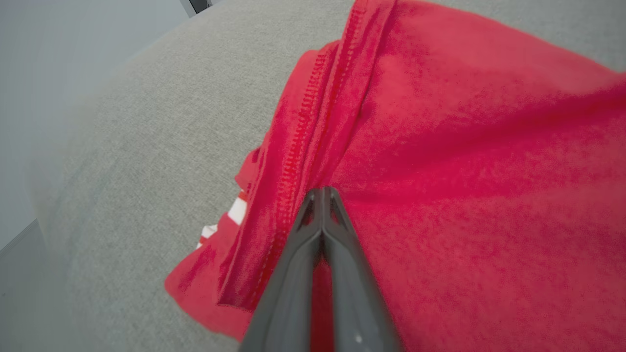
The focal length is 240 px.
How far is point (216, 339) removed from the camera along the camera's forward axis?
10.3 centimetres

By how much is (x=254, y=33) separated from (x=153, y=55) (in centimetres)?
16.4

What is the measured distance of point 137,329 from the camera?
0.120 metres

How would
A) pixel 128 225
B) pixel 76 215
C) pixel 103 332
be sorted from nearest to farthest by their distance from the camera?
pixel 103 332
pixel 128 225
pixel 76 215

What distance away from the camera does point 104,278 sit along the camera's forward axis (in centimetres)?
14.4

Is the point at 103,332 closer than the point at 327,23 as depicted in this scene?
Yes

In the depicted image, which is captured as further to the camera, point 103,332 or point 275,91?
point 275,91

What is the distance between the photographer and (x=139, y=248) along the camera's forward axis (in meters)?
0.145

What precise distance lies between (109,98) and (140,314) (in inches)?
10.69

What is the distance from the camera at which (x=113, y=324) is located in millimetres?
127

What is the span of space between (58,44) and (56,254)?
26.06 inches

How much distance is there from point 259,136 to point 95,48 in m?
0.758

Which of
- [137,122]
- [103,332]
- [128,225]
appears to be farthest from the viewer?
[137,122]

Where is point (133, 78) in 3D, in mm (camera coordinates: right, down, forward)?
(-219, -118, 290)

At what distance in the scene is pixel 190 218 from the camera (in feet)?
0.462

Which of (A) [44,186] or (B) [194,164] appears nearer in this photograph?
(B) [194,164]

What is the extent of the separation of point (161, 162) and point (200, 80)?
0.095m

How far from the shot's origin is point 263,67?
0.210 m

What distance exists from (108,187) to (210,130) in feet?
0.314

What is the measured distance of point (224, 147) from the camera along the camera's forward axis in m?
0.163

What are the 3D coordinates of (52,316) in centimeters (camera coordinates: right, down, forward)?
(-16.7, 9.2, 14.5)

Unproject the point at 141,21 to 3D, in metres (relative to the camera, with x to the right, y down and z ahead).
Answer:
(-0.493, -0.445, 0.675)

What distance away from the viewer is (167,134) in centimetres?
19.5
